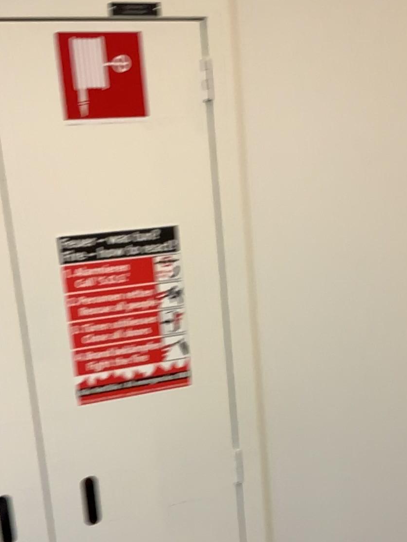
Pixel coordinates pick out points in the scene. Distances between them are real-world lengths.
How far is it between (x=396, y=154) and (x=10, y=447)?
869 millimetres

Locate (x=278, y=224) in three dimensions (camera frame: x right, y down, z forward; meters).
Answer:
(0.14, -0.08, 1.42)

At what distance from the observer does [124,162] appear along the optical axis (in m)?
1.30

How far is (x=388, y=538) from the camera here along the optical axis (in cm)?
157

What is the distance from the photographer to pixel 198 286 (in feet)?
4.49

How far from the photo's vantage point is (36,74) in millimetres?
1242

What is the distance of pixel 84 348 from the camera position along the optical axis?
1309 mm

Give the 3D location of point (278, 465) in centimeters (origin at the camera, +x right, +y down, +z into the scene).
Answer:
(14, 37, 147)

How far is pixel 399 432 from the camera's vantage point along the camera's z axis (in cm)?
155

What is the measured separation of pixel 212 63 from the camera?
1328mm

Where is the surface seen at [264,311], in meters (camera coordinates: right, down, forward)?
(0.11, 0.07, 1.42)

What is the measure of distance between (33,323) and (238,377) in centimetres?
38

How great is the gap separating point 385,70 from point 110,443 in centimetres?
83

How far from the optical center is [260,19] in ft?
4.47

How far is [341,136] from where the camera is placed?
56.6 inches
